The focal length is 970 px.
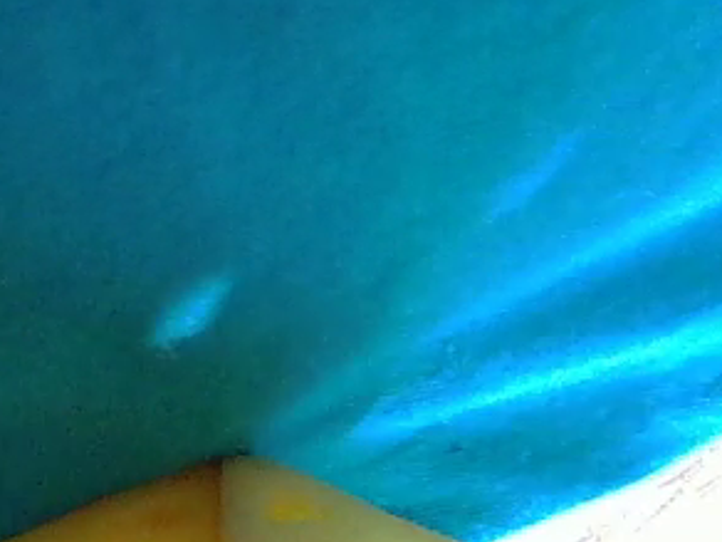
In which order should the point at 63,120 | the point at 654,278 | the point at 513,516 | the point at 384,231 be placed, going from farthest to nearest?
the point at 513,516
the point at 654,278
the point at 384,231
the point at 63,120

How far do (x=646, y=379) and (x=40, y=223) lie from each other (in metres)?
0.08

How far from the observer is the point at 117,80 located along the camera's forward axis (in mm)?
63

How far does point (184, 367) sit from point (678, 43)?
0.05 m

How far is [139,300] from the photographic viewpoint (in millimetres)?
78

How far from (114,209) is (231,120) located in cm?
1.1

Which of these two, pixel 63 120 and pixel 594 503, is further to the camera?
pixel 594 503

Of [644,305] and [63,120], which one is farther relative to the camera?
[644,305]

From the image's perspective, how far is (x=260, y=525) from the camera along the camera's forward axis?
0.08m

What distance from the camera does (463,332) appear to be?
0.10m

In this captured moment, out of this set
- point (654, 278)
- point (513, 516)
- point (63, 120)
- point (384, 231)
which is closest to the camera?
point (63, 120)

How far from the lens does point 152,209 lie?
0.07 metres

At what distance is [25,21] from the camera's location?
5.8cm

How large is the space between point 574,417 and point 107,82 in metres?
0.08

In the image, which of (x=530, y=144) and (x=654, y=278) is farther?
(x=654, y=278)

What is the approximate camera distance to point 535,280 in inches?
3.94

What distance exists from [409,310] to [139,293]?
0.03m

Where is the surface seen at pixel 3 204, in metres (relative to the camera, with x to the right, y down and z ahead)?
(-0.025, -0.005, 0.066)

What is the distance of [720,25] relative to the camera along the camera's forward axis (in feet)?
0.29

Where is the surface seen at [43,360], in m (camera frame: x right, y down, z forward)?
(-0.026, 0.007, 0.077)

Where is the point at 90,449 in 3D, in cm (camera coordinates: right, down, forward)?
(-2.5, 1.6, 8.7)

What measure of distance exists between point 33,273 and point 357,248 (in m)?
0.03

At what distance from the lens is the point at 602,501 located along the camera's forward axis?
150 mm
